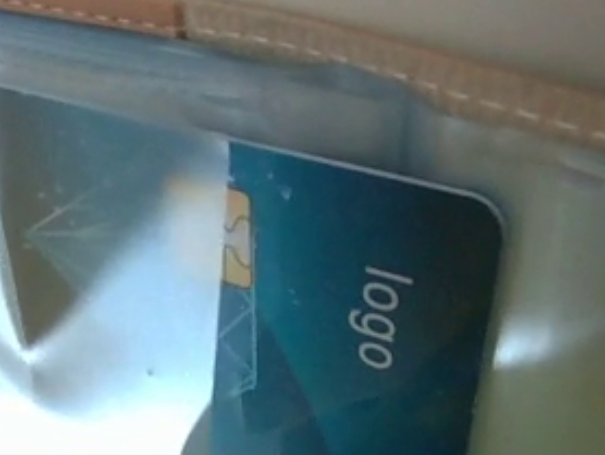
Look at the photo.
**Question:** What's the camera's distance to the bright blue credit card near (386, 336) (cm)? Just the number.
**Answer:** 8.2

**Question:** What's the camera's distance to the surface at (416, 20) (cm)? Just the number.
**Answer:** 7.1

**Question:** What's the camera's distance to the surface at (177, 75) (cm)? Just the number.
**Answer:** 8.1

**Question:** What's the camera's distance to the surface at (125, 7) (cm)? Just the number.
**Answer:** 8.6

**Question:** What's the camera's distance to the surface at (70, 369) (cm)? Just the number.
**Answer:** 11.4

